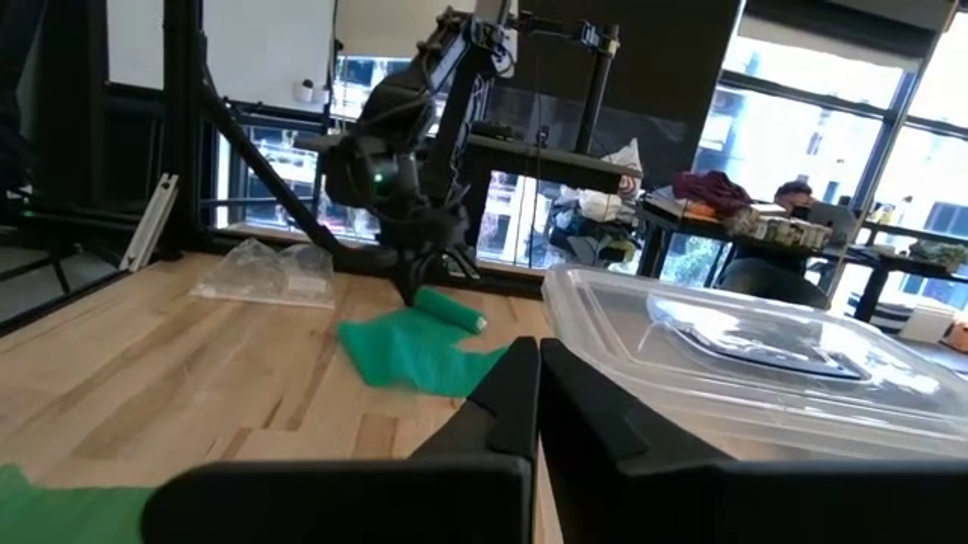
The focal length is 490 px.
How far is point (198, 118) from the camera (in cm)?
65.8
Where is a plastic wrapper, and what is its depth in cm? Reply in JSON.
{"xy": [260, 274], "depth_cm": 64.5}
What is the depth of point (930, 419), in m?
0.227
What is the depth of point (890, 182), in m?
3.811
